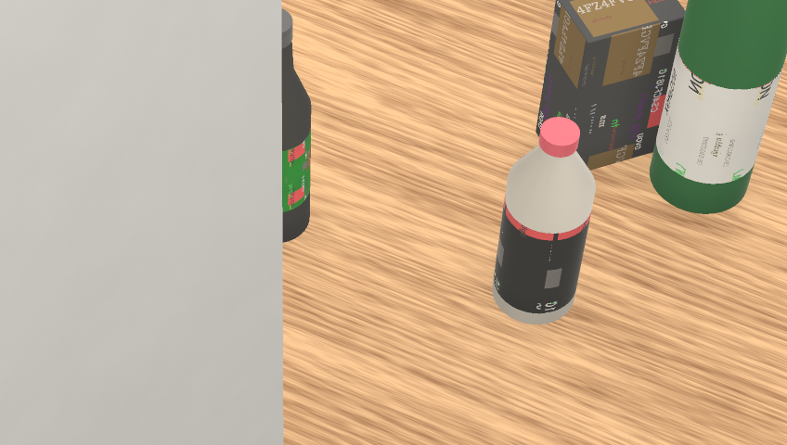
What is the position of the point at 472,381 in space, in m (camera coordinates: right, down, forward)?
(0.064, 0.128, 1.443)

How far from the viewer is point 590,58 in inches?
58.27

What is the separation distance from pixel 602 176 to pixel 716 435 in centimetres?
28.1

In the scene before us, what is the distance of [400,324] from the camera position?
4.845 ft

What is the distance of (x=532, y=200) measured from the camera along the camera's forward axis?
4.522ft

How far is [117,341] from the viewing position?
1.06 m

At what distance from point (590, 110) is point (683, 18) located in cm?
11.2

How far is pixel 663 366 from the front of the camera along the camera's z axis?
57.50 inches

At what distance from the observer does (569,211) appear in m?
1.38

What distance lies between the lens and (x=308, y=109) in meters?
1.44

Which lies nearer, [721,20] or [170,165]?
[170,165]

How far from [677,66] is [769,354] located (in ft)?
0.82

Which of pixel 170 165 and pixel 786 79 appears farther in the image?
pixel 786 79

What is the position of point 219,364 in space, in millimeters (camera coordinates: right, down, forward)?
(-113, 93, 1169)

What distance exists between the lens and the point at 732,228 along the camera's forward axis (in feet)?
5.12

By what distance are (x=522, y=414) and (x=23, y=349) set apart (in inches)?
21.23

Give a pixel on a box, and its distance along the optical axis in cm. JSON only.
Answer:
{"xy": [611, 73], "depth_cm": 150.5}
